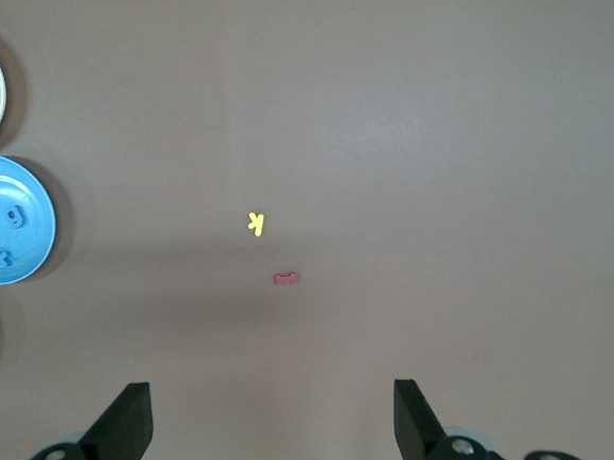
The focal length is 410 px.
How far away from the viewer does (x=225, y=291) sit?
0.644 meters

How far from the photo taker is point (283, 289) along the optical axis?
0.644m

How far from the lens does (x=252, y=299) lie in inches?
25.43

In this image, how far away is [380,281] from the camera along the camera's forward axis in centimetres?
64.3

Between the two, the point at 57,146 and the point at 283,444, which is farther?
the point at 283,444

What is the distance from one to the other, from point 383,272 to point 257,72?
35.2 cm

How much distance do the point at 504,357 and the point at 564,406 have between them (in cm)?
13.4

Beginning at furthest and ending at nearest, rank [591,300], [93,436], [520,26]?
[591,300] → [520,26] → [93,436]

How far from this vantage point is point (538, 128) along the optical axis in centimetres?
61.2

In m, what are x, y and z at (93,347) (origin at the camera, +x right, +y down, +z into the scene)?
(-0.348, 0.192, 0.658)

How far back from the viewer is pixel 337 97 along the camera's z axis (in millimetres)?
607

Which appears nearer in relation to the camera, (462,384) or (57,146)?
(57,146)

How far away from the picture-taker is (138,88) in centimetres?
60.5

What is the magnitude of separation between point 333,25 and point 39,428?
2.629 feet

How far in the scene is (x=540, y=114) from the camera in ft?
2.000

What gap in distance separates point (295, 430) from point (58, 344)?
0.415m

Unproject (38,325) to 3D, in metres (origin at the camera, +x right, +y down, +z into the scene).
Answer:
(-0.435, 0.155, 0.653)

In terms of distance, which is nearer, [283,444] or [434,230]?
[434,230]

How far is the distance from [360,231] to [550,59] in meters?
0.368

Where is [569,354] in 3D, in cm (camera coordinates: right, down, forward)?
(42.0, 19.9, 65.7)

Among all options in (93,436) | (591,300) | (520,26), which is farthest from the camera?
(591,300)

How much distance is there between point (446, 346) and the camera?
657 mm

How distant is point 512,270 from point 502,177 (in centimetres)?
14.6
